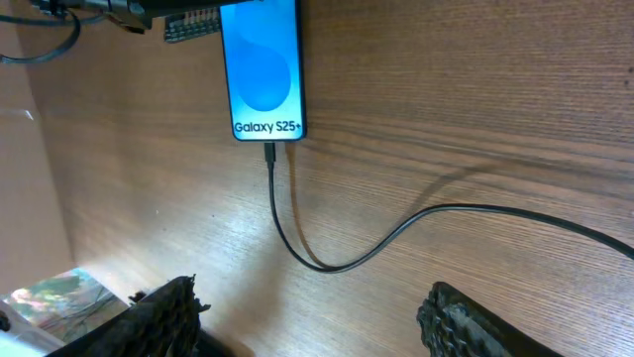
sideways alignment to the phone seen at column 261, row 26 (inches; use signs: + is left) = 1.9
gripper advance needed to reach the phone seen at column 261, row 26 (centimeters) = 23.3
